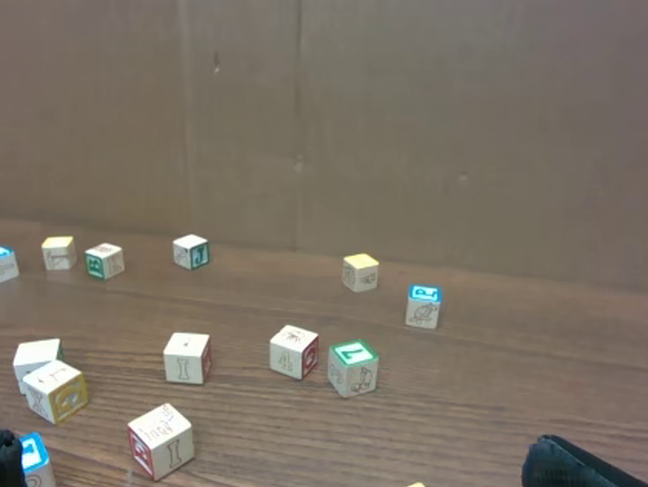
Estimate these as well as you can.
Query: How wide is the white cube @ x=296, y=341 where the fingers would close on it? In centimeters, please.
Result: 4.3
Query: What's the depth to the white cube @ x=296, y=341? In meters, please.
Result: 0.406
